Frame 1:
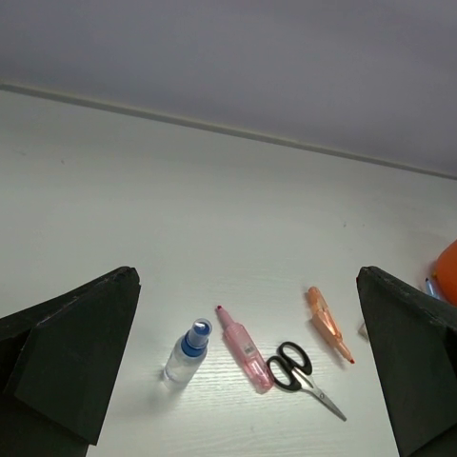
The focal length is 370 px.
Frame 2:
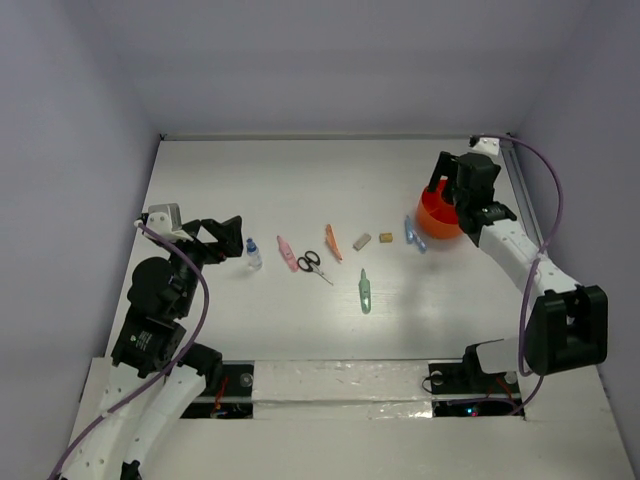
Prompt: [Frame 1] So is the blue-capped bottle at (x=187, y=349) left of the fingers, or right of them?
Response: left

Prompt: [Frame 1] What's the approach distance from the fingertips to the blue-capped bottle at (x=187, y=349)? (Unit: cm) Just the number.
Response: 5.1

